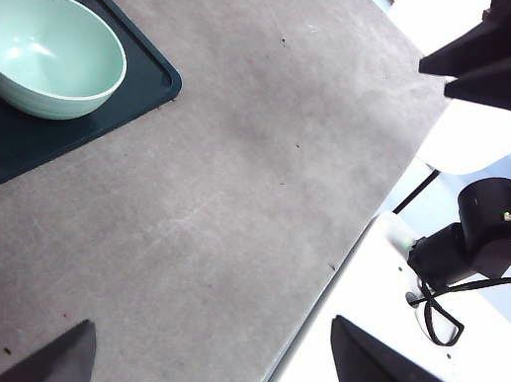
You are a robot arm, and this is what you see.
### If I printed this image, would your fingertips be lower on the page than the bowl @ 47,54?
yes

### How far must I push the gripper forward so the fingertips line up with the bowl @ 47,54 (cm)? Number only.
34.1

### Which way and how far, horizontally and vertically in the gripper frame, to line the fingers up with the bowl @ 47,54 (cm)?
15.6 to the left, then 7.1 up

